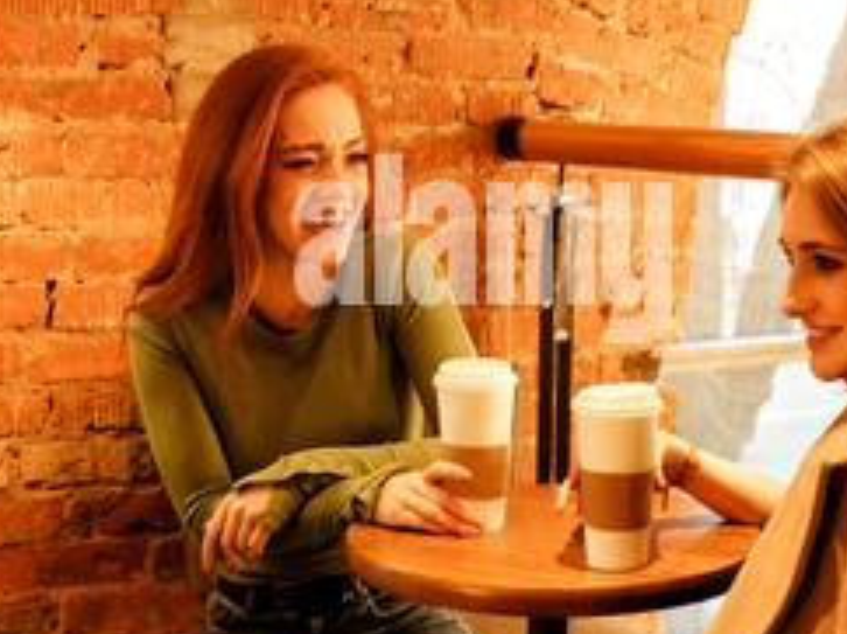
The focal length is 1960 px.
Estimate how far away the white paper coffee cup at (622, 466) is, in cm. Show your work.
Edge pixels: (615, 382), (615, 572)
Real span ≈ 18.4 cm
Apparent span = 572 - 382 = 190 px
Distance from the camera = focal length × real span / apparent span = 1960 × 18.4 / 190 = 189.8 cm
